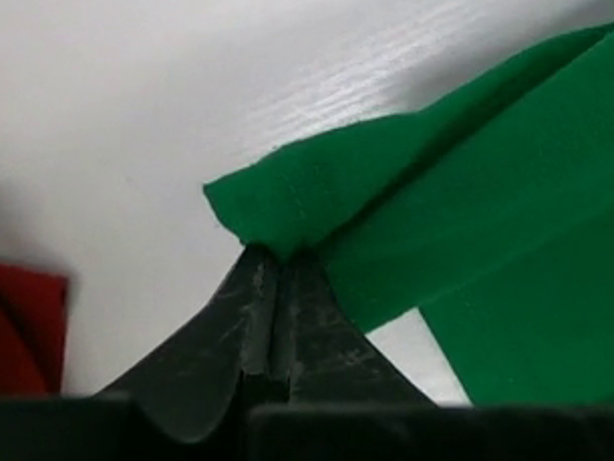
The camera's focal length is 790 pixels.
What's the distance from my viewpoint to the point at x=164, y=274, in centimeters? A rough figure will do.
25 cm
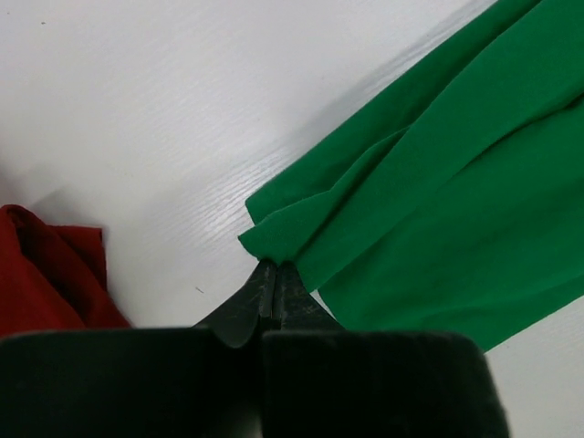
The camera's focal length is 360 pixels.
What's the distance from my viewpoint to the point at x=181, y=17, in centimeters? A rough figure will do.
21 cm
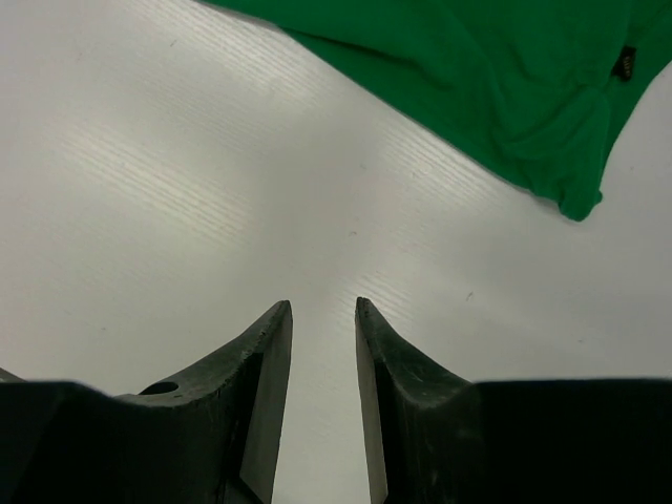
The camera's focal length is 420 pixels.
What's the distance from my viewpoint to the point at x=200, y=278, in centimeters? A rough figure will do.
30 cm
